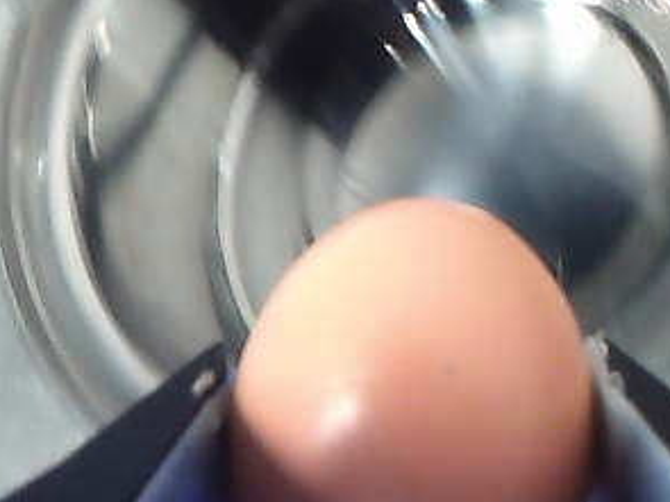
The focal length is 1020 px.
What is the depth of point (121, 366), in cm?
27.0
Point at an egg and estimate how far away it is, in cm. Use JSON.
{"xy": [409, 430], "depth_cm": 11.1}
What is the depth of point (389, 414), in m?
0.11
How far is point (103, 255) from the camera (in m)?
0.30
